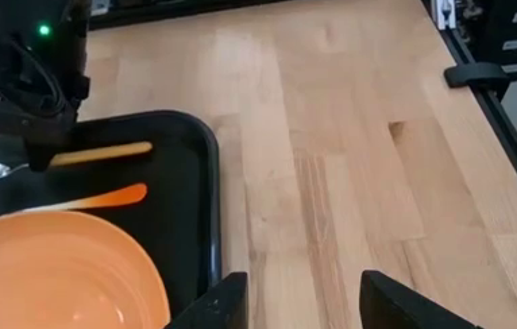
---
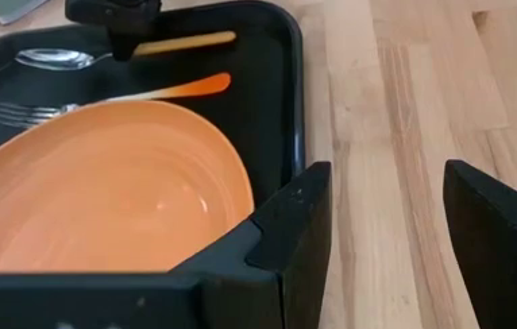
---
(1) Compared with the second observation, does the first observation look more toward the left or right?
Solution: Right.
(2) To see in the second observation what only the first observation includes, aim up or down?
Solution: Up.
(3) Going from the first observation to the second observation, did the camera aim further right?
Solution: No.
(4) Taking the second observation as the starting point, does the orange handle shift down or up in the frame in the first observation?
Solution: Down.
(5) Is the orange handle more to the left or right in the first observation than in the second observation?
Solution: Left.
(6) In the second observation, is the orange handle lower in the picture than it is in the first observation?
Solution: No.
